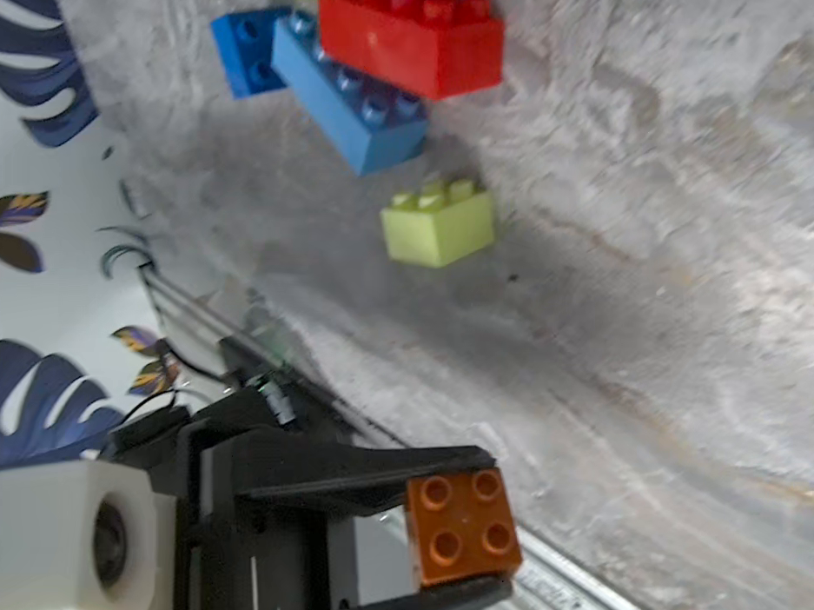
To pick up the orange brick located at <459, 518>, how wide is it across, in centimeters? 3.2cm
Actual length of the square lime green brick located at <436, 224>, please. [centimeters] 4.4cm
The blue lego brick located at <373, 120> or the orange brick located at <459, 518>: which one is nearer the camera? the orange brick
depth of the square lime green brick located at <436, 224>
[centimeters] 21.8cm
